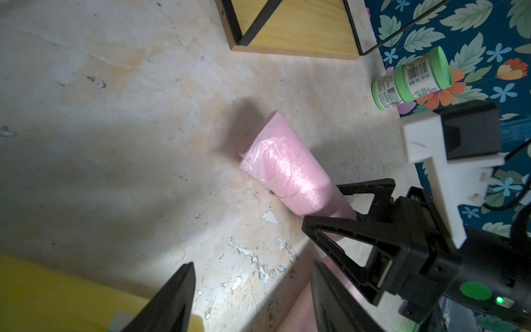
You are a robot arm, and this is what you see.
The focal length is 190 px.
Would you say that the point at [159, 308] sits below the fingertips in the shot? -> yes
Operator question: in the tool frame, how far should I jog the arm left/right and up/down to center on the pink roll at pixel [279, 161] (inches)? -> right 0.7, up 0.9
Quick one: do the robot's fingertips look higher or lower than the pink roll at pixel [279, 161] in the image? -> lower
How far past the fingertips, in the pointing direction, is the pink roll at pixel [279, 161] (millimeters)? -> 74
